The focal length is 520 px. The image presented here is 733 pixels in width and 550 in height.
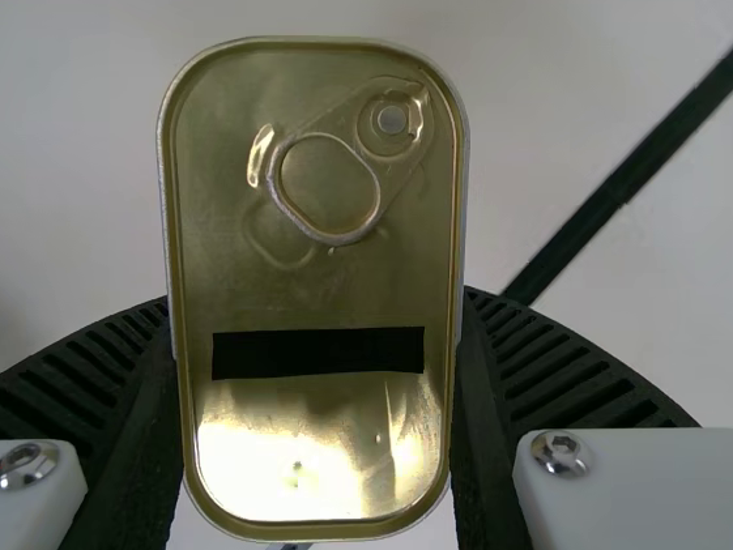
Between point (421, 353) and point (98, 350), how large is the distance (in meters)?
0.059

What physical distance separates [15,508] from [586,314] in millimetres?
273

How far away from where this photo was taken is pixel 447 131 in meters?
0.093

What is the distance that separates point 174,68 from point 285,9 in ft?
0.190

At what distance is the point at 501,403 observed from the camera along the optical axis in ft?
0.265

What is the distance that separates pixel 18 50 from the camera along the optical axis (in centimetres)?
22.0

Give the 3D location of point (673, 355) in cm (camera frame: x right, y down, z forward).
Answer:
(17.4, 4.6, 29.1)

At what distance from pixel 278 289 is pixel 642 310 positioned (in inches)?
10.01

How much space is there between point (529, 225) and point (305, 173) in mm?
200

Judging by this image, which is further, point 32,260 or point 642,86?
point 642,86

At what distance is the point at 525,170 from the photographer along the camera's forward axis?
10.37 inches

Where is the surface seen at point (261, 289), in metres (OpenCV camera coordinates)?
(-0.019, 0.003, 0.095)

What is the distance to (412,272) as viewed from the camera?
0.097 meters

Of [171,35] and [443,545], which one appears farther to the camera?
[443,545]

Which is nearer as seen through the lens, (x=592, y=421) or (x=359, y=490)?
(x=592, y=421)

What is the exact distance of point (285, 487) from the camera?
0.329 ft

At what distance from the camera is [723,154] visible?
280mm

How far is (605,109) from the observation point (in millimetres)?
266

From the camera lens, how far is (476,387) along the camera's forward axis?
0.086 metres

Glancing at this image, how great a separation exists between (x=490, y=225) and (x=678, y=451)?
20.8 cm

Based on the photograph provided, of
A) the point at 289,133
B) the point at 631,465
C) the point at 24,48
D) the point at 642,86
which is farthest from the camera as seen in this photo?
the point at 642,86

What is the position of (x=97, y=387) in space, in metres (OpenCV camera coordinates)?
(-0.044, 0.018, 0.083)

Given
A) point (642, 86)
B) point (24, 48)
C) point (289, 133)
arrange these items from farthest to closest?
point (642, 86) → point (24, 48) → point (289, 133)
